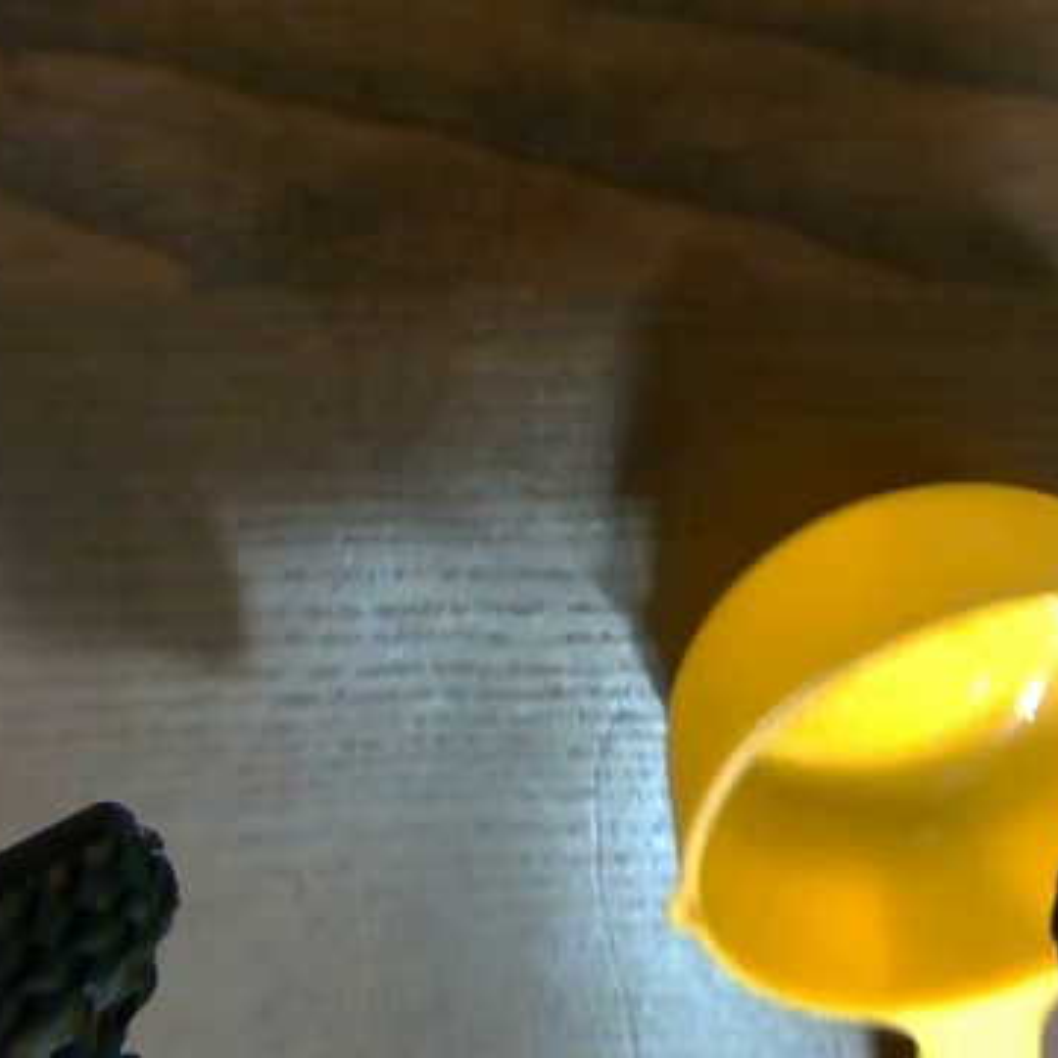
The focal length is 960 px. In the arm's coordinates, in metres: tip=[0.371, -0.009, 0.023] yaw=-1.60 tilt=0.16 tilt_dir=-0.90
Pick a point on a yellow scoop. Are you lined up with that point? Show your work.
Yellow scoop: at (962, 665)
Where the gripper would land: (586, 709)
Offset right in the image ~ 0.049 m
Offset up in the image ~ 0.005 m
Image right, in the arm's axes = (cos(yaw), sin(yaw)) = (cos(-1.60), sin(-1.60)) = (-0.029, -1.000)
Image up, in the arm's axes = (-sin(yaw), cos(yaw)) = (1.000, -0.029)
Move = offset right * image right + offset up * image up = 0.049 * (-0.029, -1.000) + 0.005 * (1.000, -0.029) = (0.004, -0.049) m
New position = tip + move = (0.371, -0.009) + (0.004, -0.049) = (0.375, -0.058) m
Distance to move = sqrt(0.004**2 + (-0.049)**2) = 0.049 m
Lined up (within 0.02 m)? 0.049 >= 0.02, so no
